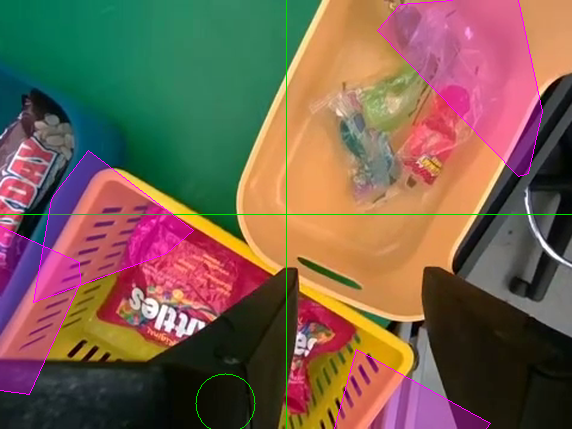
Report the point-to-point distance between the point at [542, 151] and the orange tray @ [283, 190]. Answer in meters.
0.152
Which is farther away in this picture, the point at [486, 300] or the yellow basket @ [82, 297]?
yellow basket @ [82, 297]
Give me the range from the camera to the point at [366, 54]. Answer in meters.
0.194
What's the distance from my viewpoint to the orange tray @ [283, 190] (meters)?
0.210
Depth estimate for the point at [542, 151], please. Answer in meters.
0.213
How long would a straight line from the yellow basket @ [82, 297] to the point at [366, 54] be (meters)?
0.188
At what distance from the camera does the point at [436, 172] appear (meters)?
0.194
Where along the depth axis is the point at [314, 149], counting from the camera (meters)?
0.207
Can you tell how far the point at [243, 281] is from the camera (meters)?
0.203
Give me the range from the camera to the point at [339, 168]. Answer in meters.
0.207
